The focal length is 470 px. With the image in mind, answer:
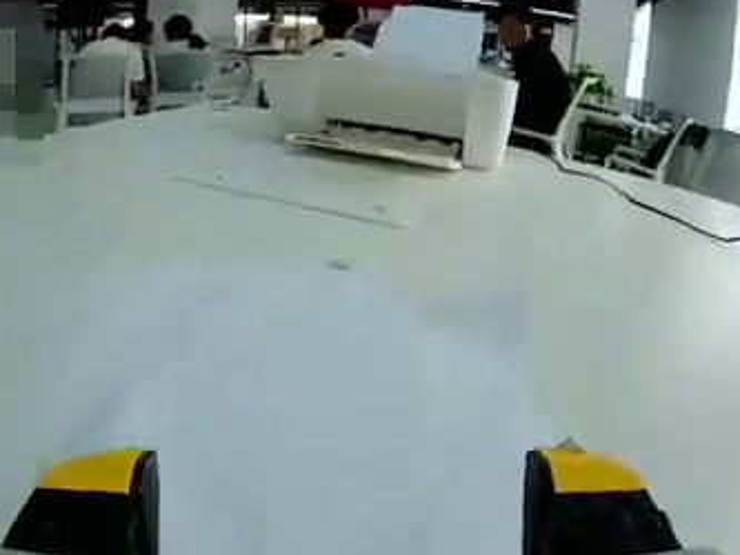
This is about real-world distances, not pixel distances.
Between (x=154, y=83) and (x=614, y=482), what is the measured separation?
3.17 m

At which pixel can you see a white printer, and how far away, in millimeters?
[394,112], 730 millimeters

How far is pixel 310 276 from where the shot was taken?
0.34 meters

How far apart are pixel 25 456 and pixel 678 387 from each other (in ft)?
1.19

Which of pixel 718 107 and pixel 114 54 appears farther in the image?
pixel 718 107

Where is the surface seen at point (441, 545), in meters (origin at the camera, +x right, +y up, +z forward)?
(0.028, -0.102, 0.156)

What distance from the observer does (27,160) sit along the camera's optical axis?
56.9 cm

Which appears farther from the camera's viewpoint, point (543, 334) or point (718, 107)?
point (718, 107)

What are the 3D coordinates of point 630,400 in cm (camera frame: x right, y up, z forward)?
(15.3, -7.4, 23.9)

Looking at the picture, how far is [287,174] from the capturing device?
57.4cm

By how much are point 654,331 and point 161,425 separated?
1.096 ft

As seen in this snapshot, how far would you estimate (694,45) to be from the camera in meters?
3.69

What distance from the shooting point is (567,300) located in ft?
1.12

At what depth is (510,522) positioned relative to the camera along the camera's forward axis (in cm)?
16.7

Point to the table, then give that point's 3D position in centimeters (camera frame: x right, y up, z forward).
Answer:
(694, 371), at (22.5, -6.9, 26.3)

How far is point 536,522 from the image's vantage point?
0.09 meters

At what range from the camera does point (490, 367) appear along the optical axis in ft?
0.86

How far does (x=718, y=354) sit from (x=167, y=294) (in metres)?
0.41
